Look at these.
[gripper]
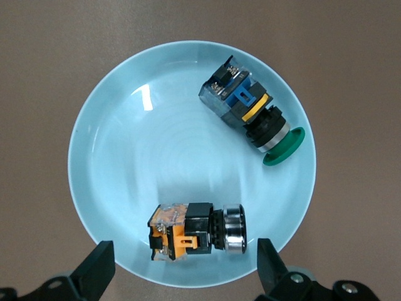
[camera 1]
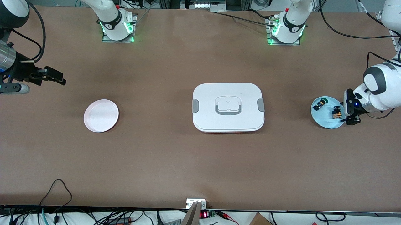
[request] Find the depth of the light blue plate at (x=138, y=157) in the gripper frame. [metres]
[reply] About 0.195 m
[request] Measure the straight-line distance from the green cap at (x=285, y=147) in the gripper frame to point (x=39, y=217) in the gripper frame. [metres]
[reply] About 0.200 m
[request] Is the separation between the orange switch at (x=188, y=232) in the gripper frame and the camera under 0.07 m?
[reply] No
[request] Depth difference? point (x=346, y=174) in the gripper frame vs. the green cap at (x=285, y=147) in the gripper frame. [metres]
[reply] About 0.037 m
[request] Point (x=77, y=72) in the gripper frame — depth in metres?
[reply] About 0.191 m
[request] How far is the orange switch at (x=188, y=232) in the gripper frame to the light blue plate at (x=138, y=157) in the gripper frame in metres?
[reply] About 0.072 m
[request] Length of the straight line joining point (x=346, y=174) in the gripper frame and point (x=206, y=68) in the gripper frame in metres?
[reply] About 0.150 m
